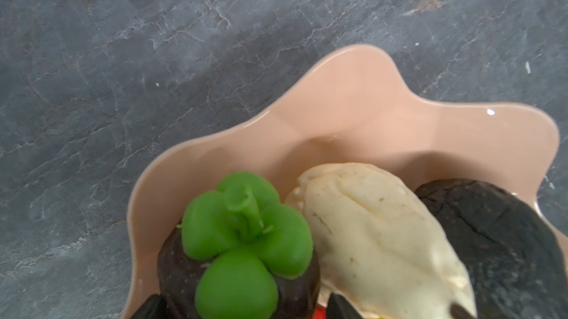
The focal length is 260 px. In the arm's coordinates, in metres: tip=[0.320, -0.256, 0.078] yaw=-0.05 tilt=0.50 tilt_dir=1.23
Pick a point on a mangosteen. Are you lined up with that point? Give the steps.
Mangosteen: at (231, 243)
Going straight down, the gripper lands at: (245, 308)
Gap right in the image ~ -0.007 m
Gap up in the image ~ 0.027 m
Image right, in the arm's axes = (cos(yaw), sin(yaw)) = (cos(-0.05), sin(-0.05)) = (0.999, -0.050)
Image up, in the arm's axes = (-sin(yaw), cos(yaw)) = (0.050, 0.999)
Move = gap right * image right + gap up * image up = -0.007 * (0.999, -0.050) + 0.027 * (0.050, 0.999) = (-0.006, 0.027) m
Goal = tip + move = (0.320, -0.256) + (-0.006, 0.027) = (0.314, -0.229) m
Length of the move = sqrt((-0.006)**2 + 0.027**2) = 0.028 m
Lined up (within 0.02 m)? 0.028 >= 0.02, so no
